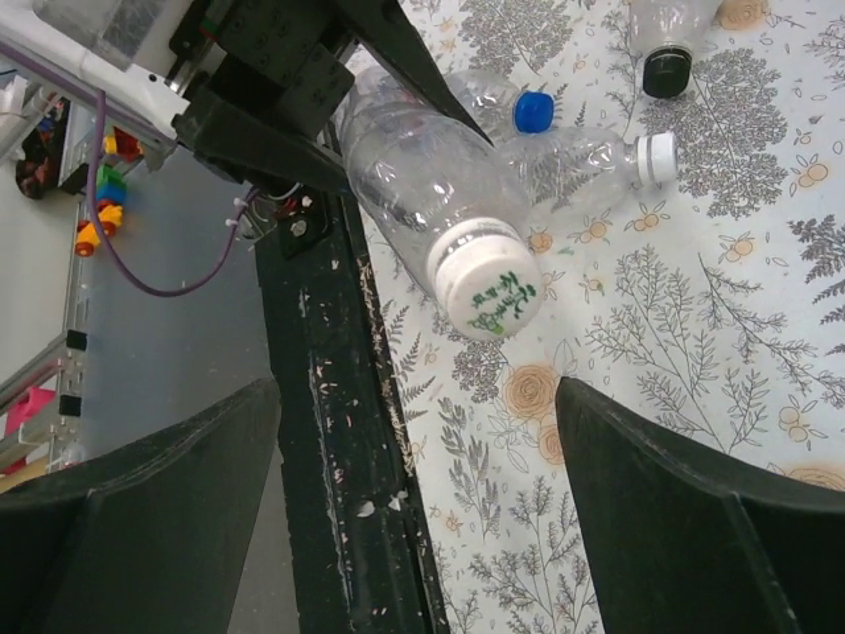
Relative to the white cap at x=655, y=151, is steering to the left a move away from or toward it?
Away from
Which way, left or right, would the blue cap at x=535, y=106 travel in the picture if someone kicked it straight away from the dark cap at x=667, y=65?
Left
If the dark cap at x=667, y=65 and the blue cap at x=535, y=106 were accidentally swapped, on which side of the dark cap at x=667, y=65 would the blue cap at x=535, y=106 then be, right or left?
Right
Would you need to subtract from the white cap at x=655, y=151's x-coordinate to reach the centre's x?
Yes
